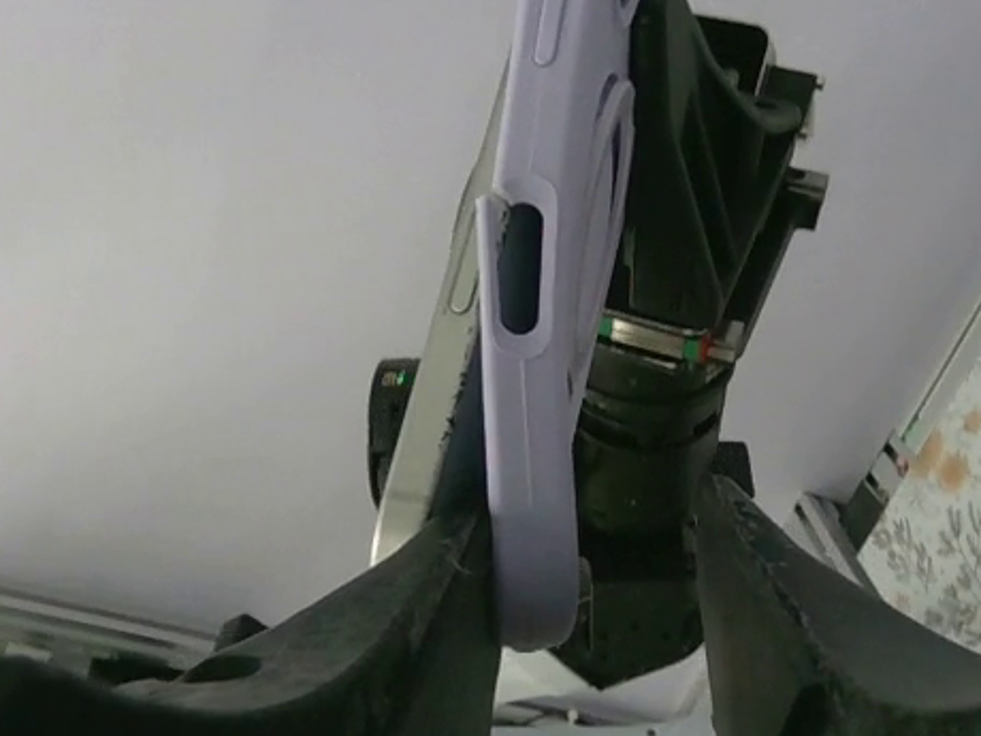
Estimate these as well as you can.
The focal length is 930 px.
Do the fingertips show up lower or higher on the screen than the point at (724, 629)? higher
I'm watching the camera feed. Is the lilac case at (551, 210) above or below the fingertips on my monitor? above
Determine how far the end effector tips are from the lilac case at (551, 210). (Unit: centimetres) 4.6
